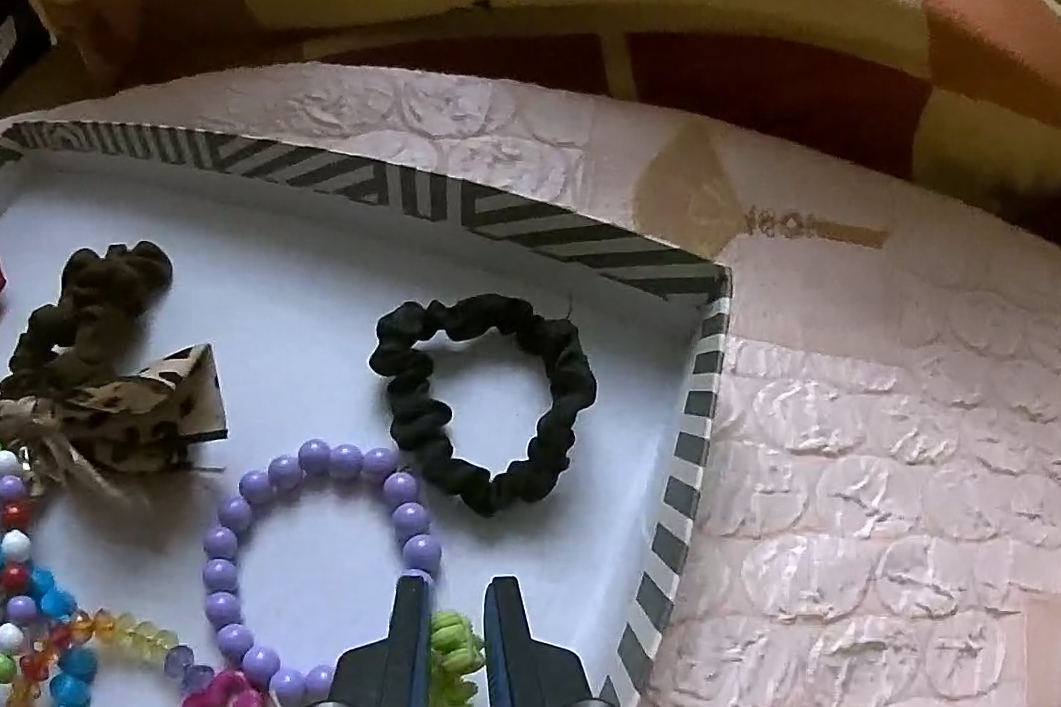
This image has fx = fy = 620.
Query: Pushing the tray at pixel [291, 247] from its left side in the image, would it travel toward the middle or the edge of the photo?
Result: the middle
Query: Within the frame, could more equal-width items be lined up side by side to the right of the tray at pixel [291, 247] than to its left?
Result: yes
